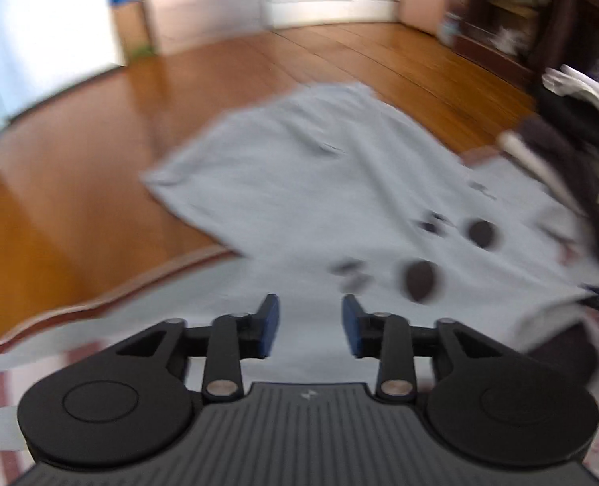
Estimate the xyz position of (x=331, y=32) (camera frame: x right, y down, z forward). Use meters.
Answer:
(0.128, -0.897, 1.032)

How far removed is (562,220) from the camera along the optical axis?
31.9cm

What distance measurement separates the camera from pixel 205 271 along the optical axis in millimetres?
352

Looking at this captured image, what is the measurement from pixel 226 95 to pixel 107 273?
50.9cm

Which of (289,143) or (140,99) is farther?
(140,99)

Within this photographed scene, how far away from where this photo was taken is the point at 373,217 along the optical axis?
1.285 feet

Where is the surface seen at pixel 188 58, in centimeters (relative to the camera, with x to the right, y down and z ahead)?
(-40.6, -66.6, 87.2)

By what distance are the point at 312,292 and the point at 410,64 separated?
2.915ft

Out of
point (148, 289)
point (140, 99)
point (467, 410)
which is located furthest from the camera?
point (140, 99)

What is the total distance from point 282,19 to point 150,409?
135.8 centimetres

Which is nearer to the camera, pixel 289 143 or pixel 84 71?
pixel 289 143

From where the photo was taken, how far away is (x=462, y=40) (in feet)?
2.872

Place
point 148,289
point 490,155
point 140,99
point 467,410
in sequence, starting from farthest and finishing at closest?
point 140,99 > point 490,155 > point 148,289 > point 467,410

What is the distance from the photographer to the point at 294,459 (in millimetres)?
45

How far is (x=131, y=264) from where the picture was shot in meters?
0.366

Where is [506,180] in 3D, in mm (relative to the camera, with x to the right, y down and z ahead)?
(369, -114, 430)

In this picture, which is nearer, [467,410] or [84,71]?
[467,410]

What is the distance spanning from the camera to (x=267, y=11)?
3.079 ft

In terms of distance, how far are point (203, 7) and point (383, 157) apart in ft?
3.263

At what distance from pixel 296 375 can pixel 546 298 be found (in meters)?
0.338

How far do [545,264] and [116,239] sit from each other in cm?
64.0

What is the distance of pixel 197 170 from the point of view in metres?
0.465

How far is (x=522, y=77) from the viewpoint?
2.383 feet
